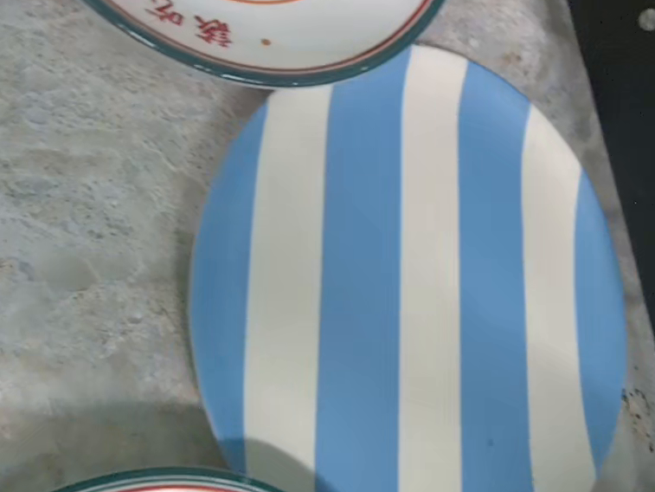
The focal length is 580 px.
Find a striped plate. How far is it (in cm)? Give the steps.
Position in the image: (410, 320)
Opposite edges: (224, 164), (605, 452)
Span in pixels = √((605 - 224)² + (452 - 164)²) = 478 px
Actual span ≈ 19.9 cm
Distance = focal length · actual span / span in pixels = 580 · 19.9 / 478 = 24.1 cm
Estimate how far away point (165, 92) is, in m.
0.22
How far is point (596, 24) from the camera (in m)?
0.26
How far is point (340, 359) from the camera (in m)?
0.22
